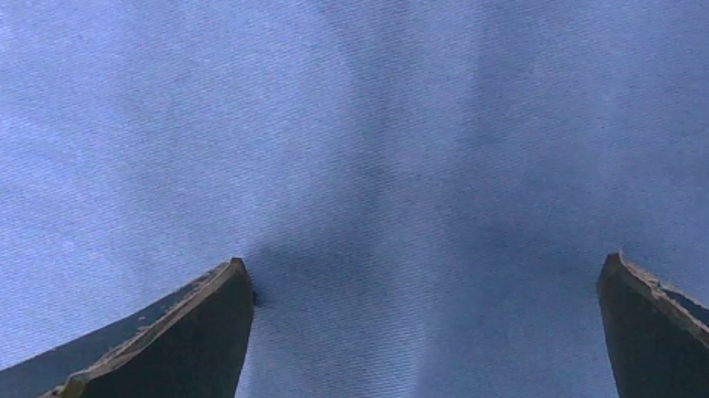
Ignoring sideways offset, the cloth located at (x=409, y=66) is ahead of the fingertips along the gripper's axis by 4.0 centimeters.
The lateral offset of the cloth located at (x=409, y=66) from the gripper fingertips is 0.3 centimeters to the left.
